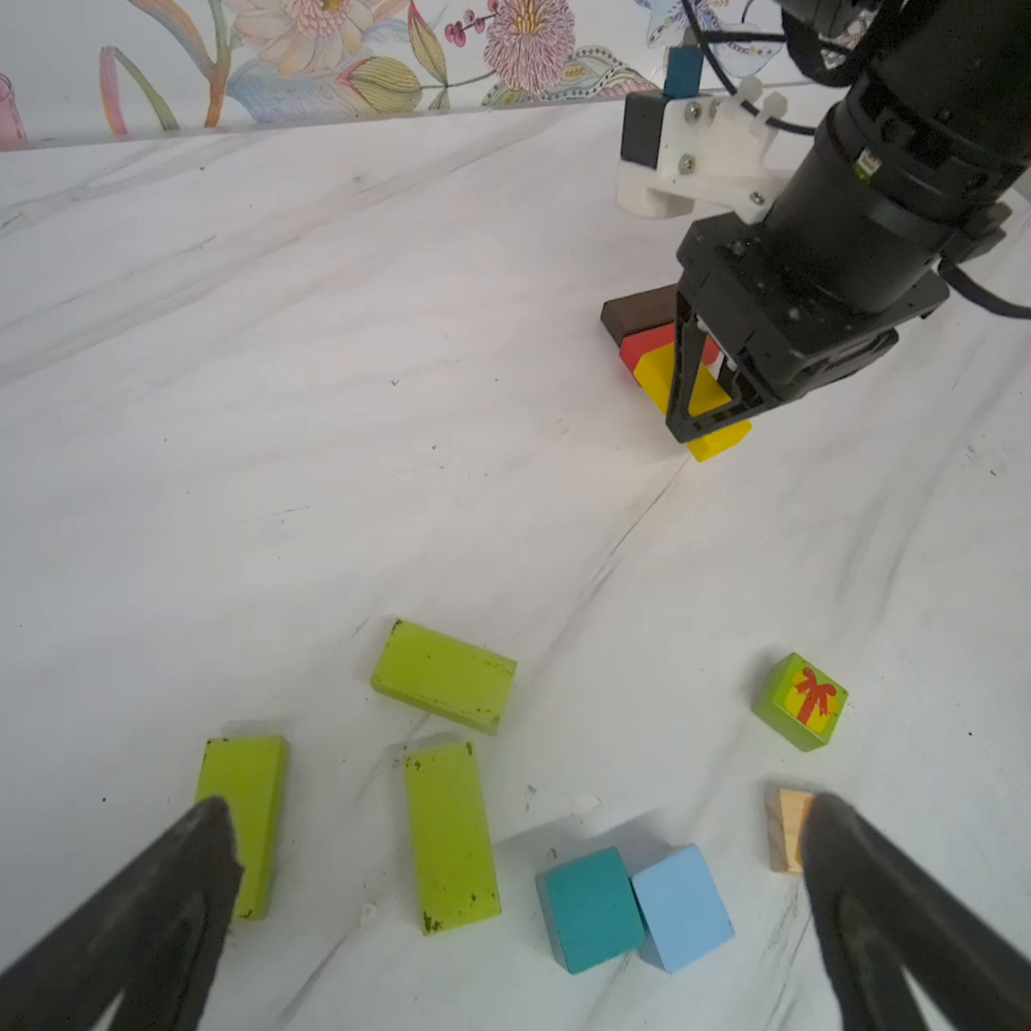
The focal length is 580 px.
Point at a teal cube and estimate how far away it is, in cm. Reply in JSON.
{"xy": [589, 908], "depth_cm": 20.9}
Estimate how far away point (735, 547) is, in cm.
32.5
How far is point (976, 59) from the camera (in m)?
0.151
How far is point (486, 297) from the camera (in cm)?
40.6
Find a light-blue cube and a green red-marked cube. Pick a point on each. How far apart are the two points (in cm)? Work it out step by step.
Light-blue cube: at (683, 905), depth ~ 21.2 cm
Green red-marked cube: at (802, 700), depth ~ 26.5 cm
Gap across the image ~ 8.7 cm
Depth gap = 26.5 - 21.2 = 5.3 cm
Straight-line distance = sqrt(gap across the image**2 + depth gap**2) = sqrt(8.7**2 + 5.3**2) = 10.2 cm
